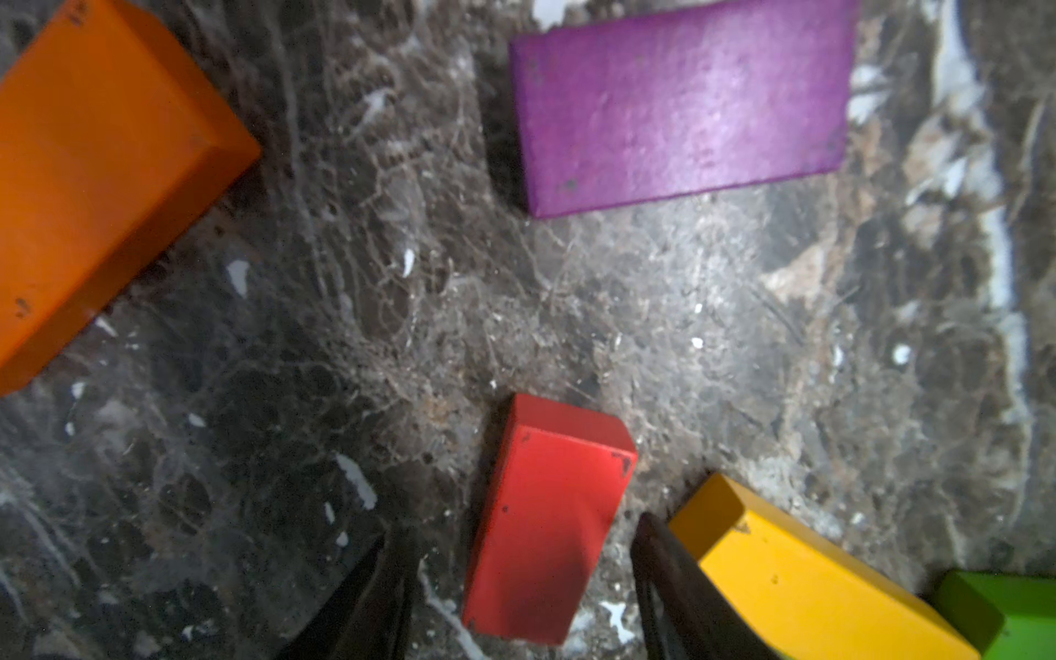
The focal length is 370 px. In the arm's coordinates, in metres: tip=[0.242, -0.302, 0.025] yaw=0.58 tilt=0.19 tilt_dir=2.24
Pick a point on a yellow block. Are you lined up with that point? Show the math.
Yellow block: pixel (819, 606)
Spot straight below the gripper: (518, 529)
Error right in the picture ≈ 0.079 m
Error up in the picture ≈ -0.020 m
Picture right, in the arm's axes = (cos(yaw), sin(yaw)) = (cos(0.58), sin(0.58)) = (0.836, 0.548)
Picture up, in the arm's axes = (-sin(yaw), cos(yaw)) = (-0.548, 0.836)
Move = error right × picture right + error up × picture up = 0.079 × (0.836, 0.548) + (-0.020) × (-0.548, 0.836) = (0.077, 0.027) m
Target = tip + move = (0.242, -0.302) + (0.077, 0.027) = (0.319, -0.275) m
Length of the move = √(0.077² + 0.027²) = 0.082 m
Lined up (within 0.02 m)? 0.082 ≥ 0.02, so no
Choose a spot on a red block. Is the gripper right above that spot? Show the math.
Red block: pixel (566, 455)
Spot straight below the gripper: (518, 529)
Error right in the picture ≈ 0.011 m
Error up in the picture ≈ 0.024 m
Picture right, in the arm's axes = (cos(yaw), sin(yaw)) = (cos(0.58), sin(0.58)) = (0.836, 0.548)
Picture up, in the arm's axes = (-sin(yaw), cos(yaw)) = (-0.548, 0.836)
Move = error right × picture right + error up × picture up = 0.011 × (0.836, 0.548) + 0.024 × (-0.548, 0.836) = (-0.004, 0.026) m
Target = tip + move = (0.242, -0.302) + (-0.004, 0.026) = (0.238, -0.276) m
Length of the move = √((-0.004)² + 0.026²) = 0.026 m
Lined up (within 0.02 m)? 0.026 ≥ 0.02, so no
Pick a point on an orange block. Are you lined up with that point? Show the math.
Orange block: pixel (126, 145)
Spot straight below the gripper: (518, 529)
Error right in the picture ≈ -0.070 m
Error up in the picture ≈ 0.085 m
Picture right, in the arm's axes = (cos(yaw), sin(yaw)) = (cos(0.58), sin(0.58)) = (0.836, 0.548)
Picture up, in the arm's axes = (-sin(yaw), cos(yaw)) = (-0.548, 0.836)
Move = error right × picture right + error up × picture up = -0.070 × (0.836, 0.548) + 0.085 × (-0.548, 0.836) = (-0.105, 0.033) m
Target = tip + move = (0.242, -0.302) + (-0.105, 0.033) = (0.137, -0.269) m
Length of the move = √((-0.105)² + 0.033²) = 0.110 m
Lined up (within 0.02 m)? 0.110 ≥ 0.02, so no
